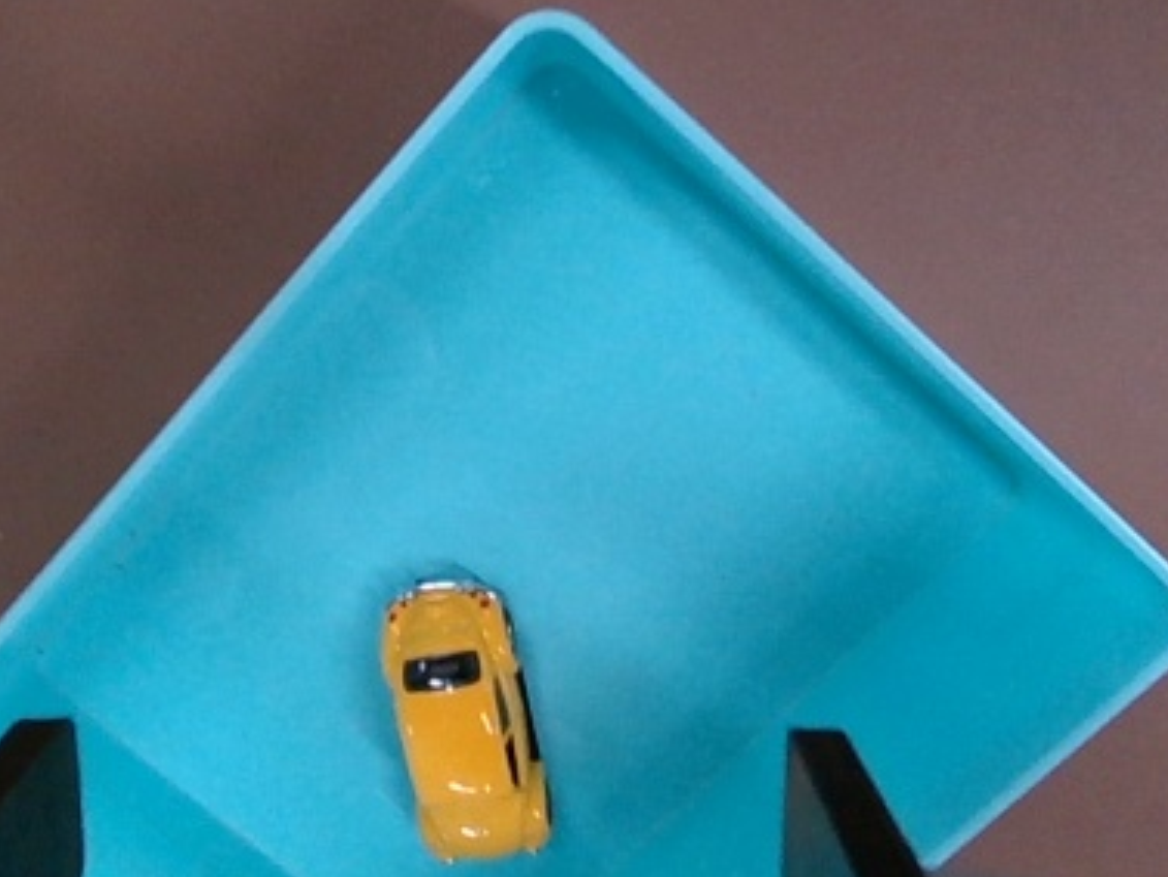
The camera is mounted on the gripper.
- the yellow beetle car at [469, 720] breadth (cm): 4
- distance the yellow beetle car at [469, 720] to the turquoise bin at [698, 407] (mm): 127
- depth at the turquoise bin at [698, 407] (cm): 40
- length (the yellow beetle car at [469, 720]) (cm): 10
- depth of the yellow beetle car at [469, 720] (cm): 39
